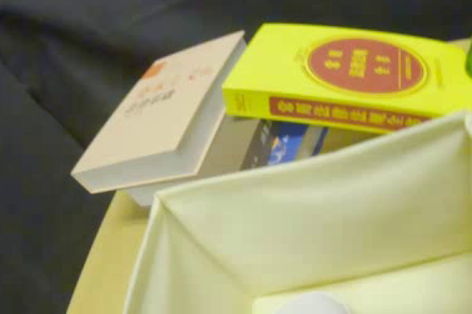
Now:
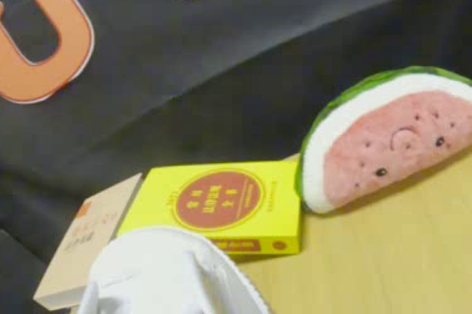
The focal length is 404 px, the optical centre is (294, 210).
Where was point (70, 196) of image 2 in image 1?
[128, 60]
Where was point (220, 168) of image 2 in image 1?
[363, 35]
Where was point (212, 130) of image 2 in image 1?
[332, 6]
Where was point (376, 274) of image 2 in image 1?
out of view
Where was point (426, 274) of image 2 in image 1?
out of view
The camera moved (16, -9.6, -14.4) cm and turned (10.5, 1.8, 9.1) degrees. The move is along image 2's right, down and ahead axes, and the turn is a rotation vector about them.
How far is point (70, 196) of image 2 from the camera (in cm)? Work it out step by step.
In image 1: (128, 60)
Lens distortion: too large to triangulate
Depth ≈ 88.3 cm
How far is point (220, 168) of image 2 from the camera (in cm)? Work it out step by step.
In image 1: (363, 35)
Lens distortion: too large to triangulate
Depth ≈ 64.7 cm
